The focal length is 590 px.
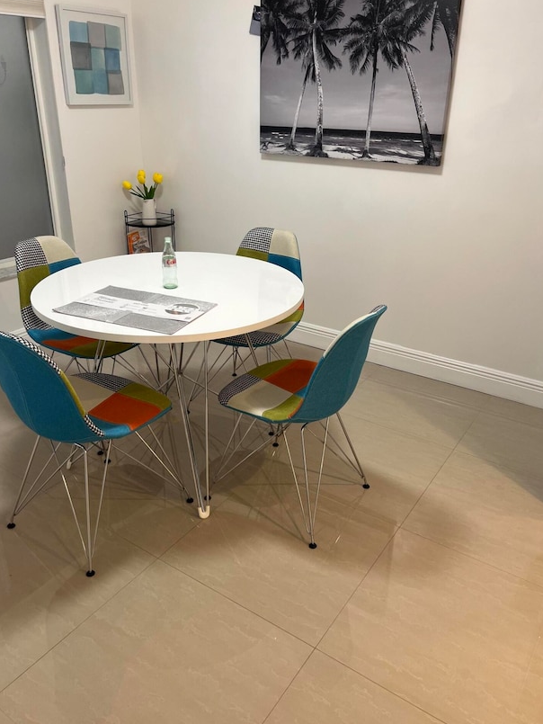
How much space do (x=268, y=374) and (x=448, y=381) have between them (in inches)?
58.3

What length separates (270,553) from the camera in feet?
7.12

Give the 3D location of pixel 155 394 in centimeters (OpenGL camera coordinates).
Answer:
(-45, -13, -229)

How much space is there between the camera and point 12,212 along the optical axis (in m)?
3.68

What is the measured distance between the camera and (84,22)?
362 centimetres

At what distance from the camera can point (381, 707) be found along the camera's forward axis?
1.65 meters

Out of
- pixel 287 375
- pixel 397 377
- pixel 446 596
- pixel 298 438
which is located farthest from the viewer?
pixel 397 377

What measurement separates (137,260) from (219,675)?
6.22 ft

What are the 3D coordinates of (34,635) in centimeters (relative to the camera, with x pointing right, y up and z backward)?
(-74, -85, -184)

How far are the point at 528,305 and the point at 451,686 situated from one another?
2.05 metres

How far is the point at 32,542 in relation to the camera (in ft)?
7.22

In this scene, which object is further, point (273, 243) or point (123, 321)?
point (273, 243)

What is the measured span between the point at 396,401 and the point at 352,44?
6.37ft

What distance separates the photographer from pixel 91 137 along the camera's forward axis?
389cm

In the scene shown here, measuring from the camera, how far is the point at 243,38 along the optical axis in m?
3.54

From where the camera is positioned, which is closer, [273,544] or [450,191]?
[273,544]

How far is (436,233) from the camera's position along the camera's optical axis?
3258 millimetres

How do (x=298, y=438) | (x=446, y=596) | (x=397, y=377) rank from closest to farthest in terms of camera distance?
(x=446, y=596), (x=298, y=438), (x=397, y=377)

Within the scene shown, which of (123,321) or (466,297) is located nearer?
(123,321)

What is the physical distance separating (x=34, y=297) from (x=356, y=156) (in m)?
1.98

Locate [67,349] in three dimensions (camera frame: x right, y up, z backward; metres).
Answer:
(-0.92, 0.06, -2.67)

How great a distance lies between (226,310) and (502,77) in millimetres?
1856

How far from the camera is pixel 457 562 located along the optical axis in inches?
84.8
